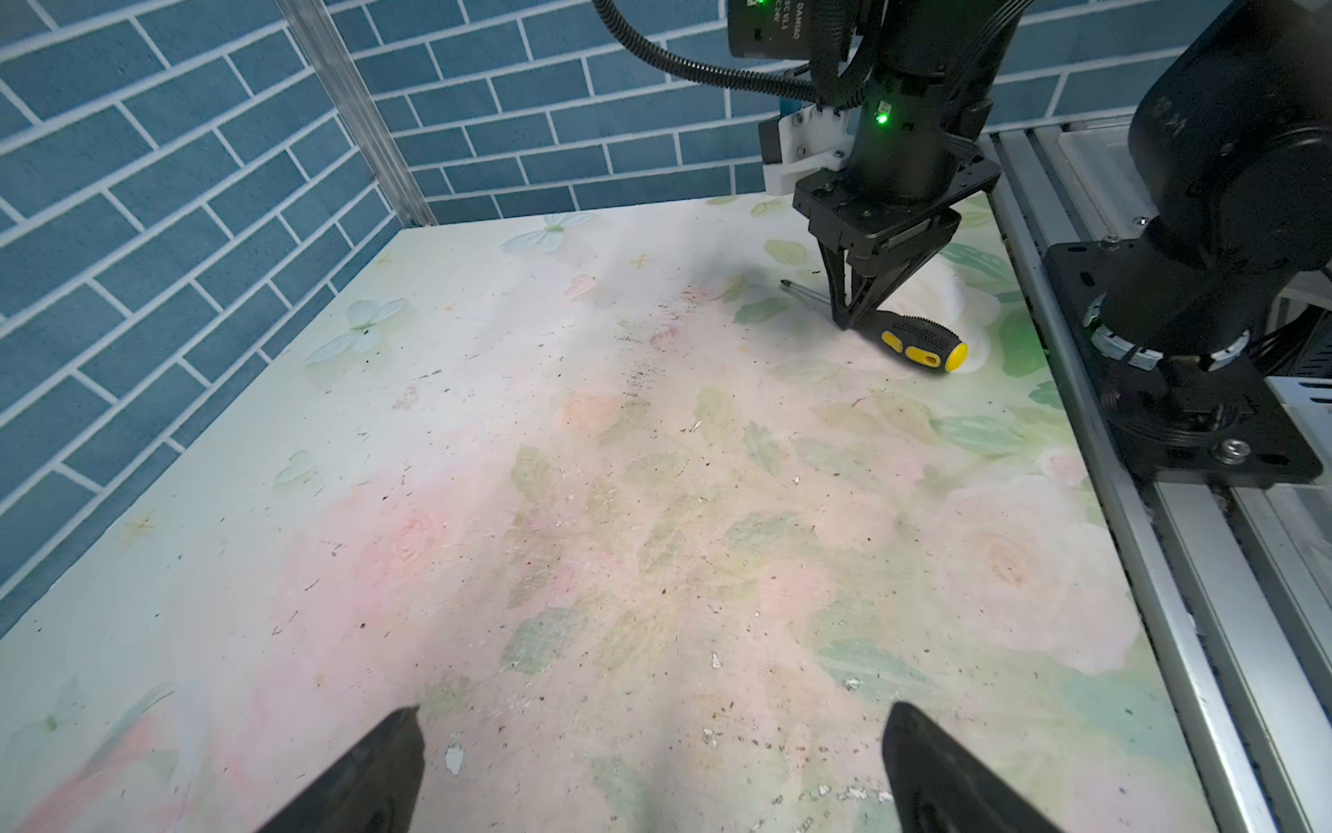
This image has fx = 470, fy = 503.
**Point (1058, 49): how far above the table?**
Around 7.2 cm.

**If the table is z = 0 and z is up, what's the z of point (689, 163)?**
Around 1.7 cm.

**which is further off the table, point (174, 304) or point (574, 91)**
Point (574, 91).

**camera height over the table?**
Around 24.5 cm.

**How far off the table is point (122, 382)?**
Around 5.6 cm.

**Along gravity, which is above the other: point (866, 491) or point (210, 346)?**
Point (210, 346).

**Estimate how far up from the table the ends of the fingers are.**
Around 14.3 cm.

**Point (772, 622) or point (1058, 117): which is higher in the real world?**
Point (1058, 117).

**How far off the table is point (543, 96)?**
Around 10.2 cm.

